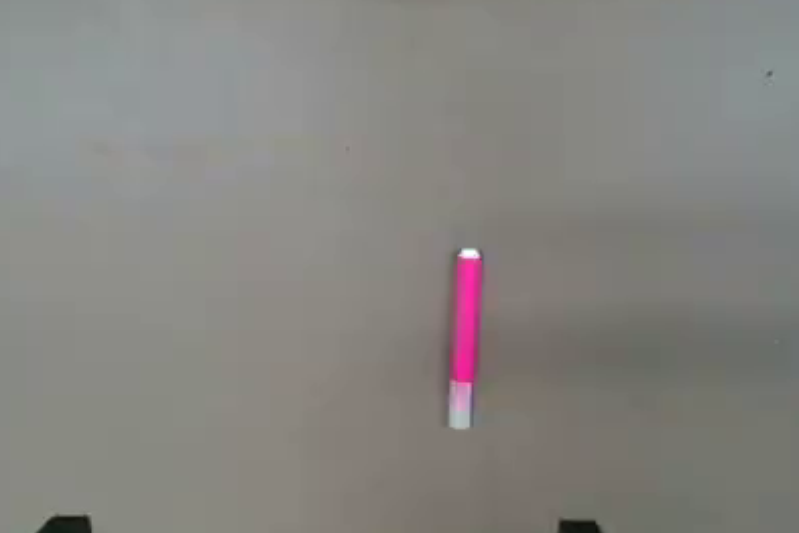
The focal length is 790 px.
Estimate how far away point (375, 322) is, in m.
0.579
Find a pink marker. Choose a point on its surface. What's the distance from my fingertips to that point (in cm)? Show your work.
Where the fingertips would meet: at (330, 531), depth ≈ 15.6 cm
Pink marker: at (470, 259), depth ≈ 56.5 cm
Ahead = object depth − fingertip depth = 56.5 − 15.6 = 40.9 cm
Right of the fingertips ≈ 7.9 cm
Down from the fingertips ≈ -6.2 cm
Straight-line distance = √(ahead² + right² + down²) = √(40.9² + 7.9² + (-6.2)²) = 42.1 cm
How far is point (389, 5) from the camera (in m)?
0.546
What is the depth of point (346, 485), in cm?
59.8
